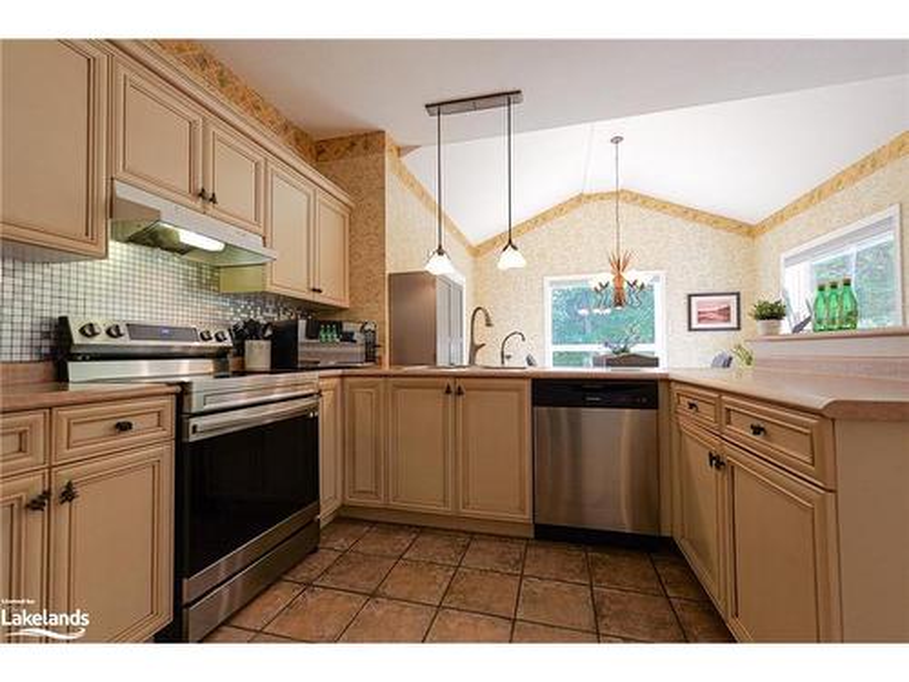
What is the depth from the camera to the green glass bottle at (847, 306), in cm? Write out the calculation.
Edges: (847, 277), (848, 329)
True size across the view ~ 20.2 cm
Apparent size = sqrt((848 - 847)**2 + (329 - 277)**2) = 52 px
Focal length ~ 400 px
Depth = focal length * true size / apparent size = 400 * 20.2 / 52 = 155.4 cm
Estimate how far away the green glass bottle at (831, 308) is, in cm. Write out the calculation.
Edges: (832, 280), (832, 330)
True size across the view ~ 19.8 cm
Apparent size = 330 - 280 = 50 px
Depth = focal length * true size / apparent size = 400 * 19.8 / 50 = 158.4 cm
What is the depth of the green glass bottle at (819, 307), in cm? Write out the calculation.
Edges: (819, 282), (819, 331)
True size across the view ~ 20.0 cm
Apparent size = 331 - 282 = 49 px
Depth = focal length * true size / apparent size = 400 * 20.0 / 49 = 163.3 cm
